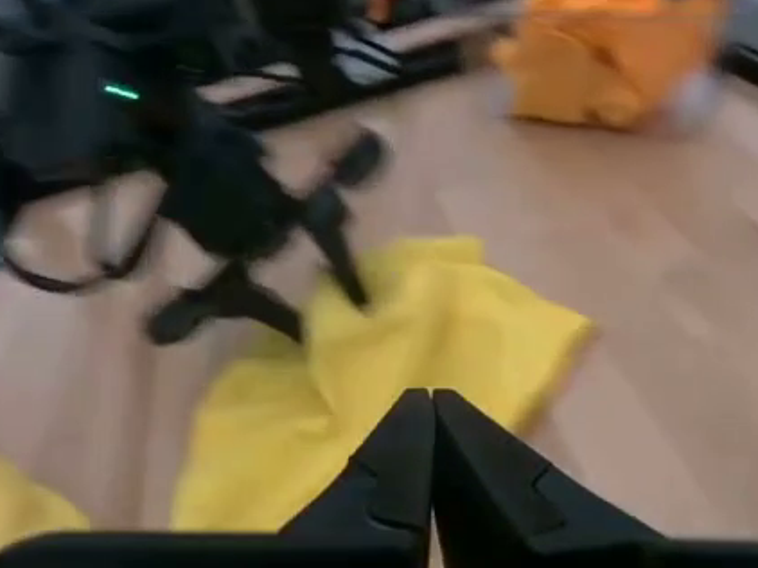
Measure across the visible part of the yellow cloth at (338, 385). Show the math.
True size ≈ 23.1 cm
Edges: (191, 447), (542, 300)
Size in pixels = sqrt((542 - 191)^2 + (447 - 300)^2) = 381 px
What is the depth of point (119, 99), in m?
0.280
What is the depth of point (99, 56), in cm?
27.2
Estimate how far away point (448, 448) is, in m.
0.084
